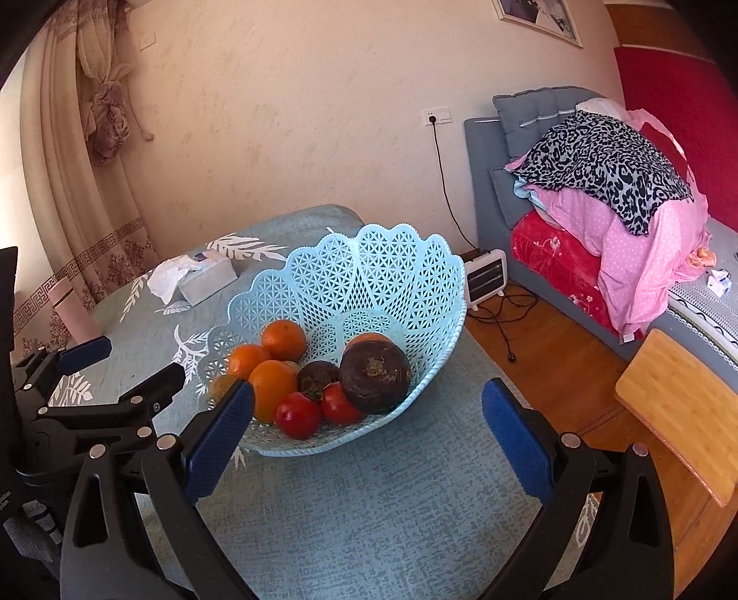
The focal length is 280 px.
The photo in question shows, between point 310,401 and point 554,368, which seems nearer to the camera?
point 310,401

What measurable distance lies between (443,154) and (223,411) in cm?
156.8

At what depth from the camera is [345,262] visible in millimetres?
282

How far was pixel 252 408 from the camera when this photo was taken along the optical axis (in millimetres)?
106

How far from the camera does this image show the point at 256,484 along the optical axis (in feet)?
0.494

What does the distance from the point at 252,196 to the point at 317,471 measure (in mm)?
1266

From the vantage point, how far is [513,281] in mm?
1404

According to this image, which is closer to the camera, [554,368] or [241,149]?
[554,368]

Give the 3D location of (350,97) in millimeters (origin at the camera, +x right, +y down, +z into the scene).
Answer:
(-72, -952, 1071)

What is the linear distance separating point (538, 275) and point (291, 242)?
1.201 m

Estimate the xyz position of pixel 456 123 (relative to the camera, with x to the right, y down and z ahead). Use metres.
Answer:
(0.491, -0.967, 1.264)

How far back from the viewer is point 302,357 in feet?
0.792

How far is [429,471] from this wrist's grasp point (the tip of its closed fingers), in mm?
64

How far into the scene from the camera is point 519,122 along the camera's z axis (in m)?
1.089

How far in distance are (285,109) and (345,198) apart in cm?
52.9

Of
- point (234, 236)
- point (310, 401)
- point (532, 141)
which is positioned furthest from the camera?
point (532, 141)

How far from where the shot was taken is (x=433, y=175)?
4.512 ft

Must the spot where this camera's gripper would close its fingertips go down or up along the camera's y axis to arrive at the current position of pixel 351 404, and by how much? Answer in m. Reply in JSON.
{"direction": "down", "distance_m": 0.020}

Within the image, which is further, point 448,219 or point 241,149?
point 448,219

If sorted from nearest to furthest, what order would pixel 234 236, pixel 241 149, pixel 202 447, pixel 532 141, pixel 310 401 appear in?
1. pixel 202 447
2. pixel 310 401
3. pixel 234 236
4. pixel 241 149
5. pixel 532 141

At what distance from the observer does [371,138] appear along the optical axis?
47.18 inches

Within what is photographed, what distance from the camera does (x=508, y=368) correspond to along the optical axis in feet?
3.290

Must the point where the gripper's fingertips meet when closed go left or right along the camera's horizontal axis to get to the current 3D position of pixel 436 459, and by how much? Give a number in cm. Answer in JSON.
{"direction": "right", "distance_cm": 3.8}

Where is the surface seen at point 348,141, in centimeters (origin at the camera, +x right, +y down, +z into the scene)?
(-8.3, -75.0, 117.7)

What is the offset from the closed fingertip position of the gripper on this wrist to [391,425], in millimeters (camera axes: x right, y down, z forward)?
(15, 39, 34)

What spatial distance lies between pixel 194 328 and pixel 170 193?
3.584 ft

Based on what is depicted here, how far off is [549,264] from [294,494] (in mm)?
1320
